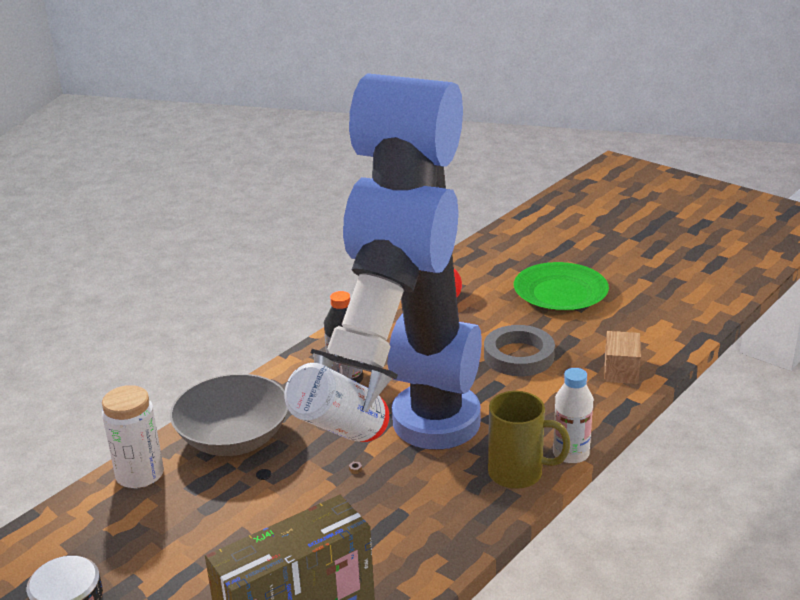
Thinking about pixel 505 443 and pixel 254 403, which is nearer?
pixel 505 443

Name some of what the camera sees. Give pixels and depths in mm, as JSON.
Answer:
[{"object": "jar", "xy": [132, 436], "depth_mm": 1460}, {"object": "bowl", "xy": [229, 413], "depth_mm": 1638}]

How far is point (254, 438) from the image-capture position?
1511 millimetres

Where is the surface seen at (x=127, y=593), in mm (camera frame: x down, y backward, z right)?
(359, -1344, -334)

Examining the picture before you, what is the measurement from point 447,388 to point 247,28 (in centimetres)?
365.1

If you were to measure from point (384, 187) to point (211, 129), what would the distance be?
3.709 meters

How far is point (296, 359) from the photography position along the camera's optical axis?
1.772m

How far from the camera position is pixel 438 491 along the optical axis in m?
1.487

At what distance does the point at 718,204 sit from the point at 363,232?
3.871ft

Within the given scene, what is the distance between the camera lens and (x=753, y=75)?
14.399 ft

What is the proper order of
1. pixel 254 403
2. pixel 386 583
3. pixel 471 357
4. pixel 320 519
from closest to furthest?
1. pixel 320 519
2. pixel 386 583
3. pixel 471 357
4. pixel 254 403

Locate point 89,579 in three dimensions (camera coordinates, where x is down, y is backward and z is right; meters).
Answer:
(0.336, -1.318, -0.373)

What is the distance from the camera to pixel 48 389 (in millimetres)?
3156

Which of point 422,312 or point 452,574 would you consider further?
point 422,312

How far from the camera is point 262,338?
131.98 inches

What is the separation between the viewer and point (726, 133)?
4.537 metres

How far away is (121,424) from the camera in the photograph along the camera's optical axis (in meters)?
1.448

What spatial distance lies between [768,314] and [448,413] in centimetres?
180.4
